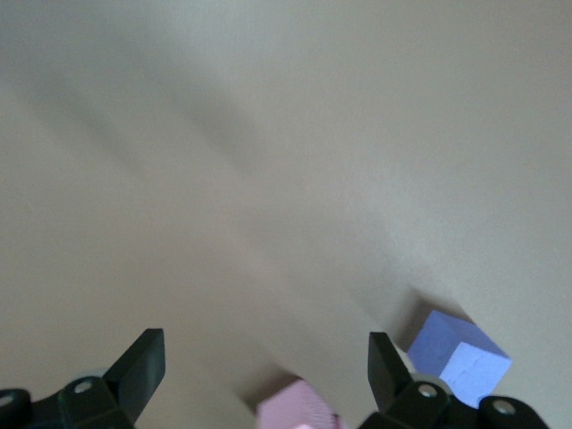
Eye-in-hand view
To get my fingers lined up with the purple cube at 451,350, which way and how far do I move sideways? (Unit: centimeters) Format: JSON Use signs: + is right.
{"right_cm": 16.3}
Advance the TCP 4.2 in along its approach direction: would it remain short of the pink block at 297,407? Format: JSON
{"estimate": true}
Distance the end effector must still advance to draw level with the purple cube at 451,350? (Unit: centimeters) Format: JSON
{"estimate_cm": 15.2}
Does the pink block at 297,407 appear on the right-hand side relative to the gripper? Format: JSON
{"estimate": true}
